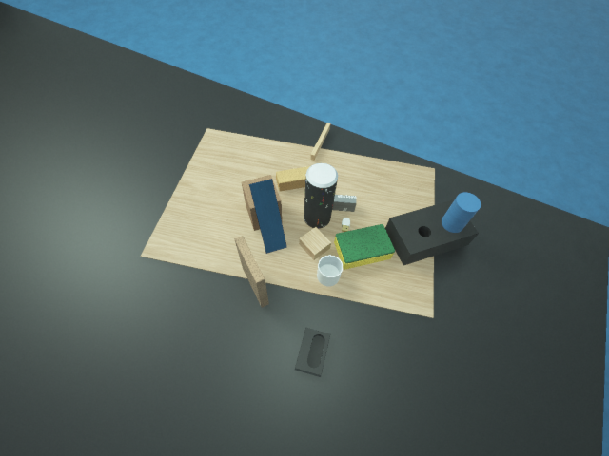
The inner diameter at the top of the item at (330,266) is 39 mm.
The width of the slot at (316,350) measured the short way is 21 mm.
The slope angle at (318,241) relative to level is 0°.
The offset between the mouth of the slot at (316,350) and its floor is 10 mm.
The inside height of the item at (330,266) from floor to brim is 33 mm.
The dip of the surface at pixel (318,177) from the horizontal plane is 1°.
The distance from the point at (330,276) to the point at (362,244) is 90 mm.
